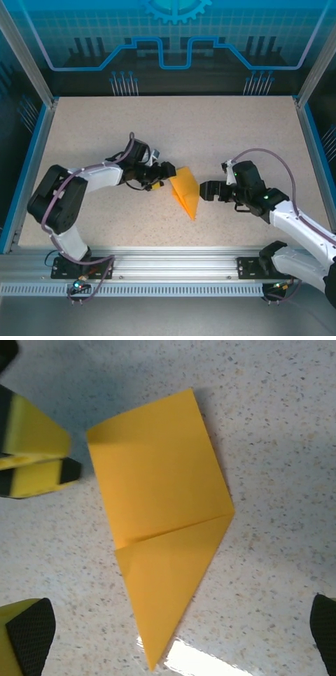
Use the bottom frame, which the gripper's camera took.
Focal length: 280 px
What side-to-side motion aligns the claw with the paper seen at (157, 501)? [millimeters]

Left 19 millimeters.

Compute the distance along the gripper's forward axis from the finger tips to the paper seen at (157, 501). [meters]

Roughly 0.138 meters.

